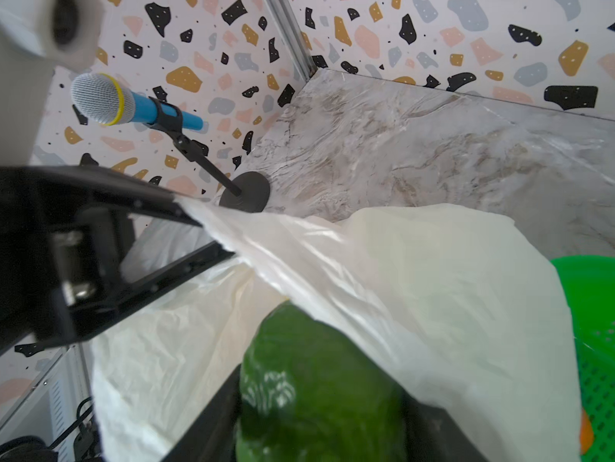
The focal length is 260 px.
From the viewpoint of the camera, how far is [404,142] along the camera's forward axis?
0.417 meters

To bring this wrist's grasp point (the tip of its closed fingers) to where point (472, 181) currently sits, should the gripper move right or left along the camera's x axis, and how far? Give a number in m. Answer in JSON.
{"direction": "right", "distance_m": 0.223}

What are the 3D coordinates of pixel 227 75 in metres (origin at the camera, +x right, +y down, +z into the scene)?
(-0.169, -0.313, 0.565)

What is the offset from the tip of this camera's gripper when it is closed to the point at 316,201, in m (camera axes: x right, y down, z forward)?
(0.013, -0.098, 0.353)

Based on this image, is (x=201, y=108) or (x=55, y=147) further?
(x=201, y=108)

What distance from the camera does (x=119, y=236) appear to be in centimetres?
12.5

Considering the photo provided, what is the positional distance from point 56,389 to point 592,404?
0.809 m

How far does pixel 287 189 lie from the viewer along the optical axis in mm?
492

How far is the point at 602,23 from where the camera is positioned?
260mm

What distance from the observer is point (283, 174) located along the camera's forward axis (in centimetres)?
51.4

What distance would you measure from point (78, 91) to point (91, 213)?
0.901 feet

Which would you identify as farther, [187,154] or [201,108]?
[201,108]

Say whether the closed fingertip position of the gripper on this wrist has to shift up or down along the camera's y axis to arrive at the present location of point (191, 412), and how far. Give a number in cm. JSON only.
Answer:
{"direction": "down", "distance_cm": 1.9}

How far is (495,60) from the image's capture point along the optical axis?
359 millimetres

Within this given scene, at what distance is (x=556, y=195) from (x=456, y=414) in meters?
0.338

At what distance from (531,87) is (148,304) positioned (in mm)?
512

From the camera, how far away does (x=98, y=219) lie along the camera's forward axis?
11.5cm

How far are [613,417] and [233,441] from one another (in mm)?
314

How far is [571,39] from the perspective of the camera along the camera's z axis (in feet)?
0.940

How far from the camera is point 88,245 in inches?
4.51

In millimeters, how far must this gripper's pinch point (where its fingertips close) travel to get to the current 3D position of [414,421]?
34

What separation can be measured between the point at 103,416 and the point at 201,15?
596 millimetres

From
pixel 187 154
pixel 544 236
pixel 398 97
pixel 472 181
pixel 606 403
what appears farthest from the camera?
pixel 398 97

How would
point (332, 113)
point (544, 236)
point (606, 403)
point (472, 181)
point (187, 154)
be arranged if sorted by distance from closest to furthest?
point (606, 403), point (544, 236), point (472, 181), point (187, 154), point (332, 113)

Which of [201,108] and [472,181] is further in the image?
[201,108]

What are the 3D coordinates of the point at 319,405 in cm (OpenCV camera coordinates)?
(0.3, 4.3, 6.8)

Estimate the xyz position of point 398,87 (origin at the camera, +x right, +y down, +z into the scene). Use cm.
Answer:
(17.4, -25.4, 47.7)
